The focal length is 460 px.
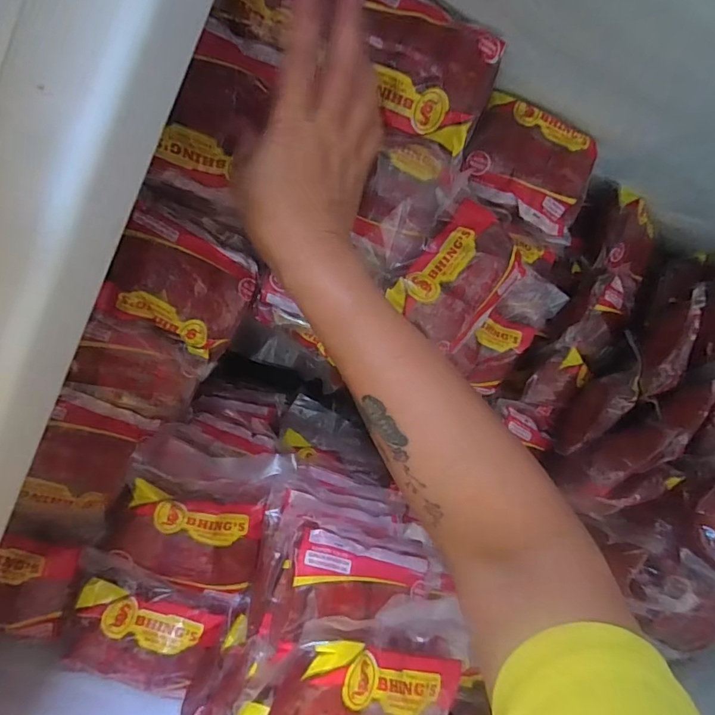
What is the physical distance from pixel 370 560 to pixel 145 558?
0.184m

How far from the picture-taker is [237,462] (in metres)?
0.399

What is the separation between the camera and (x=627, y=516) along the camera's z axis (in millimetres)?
483

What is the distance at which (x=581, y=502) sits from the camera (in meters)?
0.427

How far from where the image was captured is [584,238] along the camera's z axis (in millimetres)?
513

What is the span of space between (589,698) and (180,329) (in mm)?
353

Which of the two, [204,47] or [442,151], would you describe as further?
[442,151]

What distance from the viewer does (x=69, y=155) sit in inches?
7.10

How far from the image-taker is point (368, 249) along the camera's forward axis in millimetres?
364

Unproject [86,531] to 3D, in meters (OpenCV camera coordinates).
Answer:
(-0.228, 0.147, 0.385)

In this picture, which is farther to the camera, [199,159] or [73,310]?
[199,159]

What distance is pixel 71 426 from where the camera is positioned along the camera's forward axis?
1.208 feet

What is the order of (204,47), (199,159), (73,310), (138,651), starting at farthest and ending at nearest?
1. (138,651)
2. (199,159)
3. (204,47)
4. (73,310)

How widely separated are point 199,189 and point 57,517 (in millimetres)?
292

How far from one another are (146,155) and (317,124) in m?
0.099

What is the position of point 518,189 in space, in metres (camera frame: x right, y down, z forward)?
(0.145, -0.152, 0.412)

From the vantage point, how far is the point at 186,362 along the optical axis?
0.418 metres

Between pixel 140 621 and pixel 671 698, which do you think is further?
pixel 140 621

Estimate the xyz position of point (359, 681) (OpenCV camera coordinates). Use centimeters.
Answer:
(0.1, 20.2, 28.4)

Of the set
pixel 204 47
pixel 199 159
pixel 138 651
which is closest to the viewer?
pixel 204 47

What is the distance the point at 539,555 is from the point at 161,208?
1.150ft

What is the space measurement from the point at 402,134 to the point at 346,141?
0.329 ft

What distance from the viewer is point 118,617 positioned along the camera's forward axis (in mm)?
361
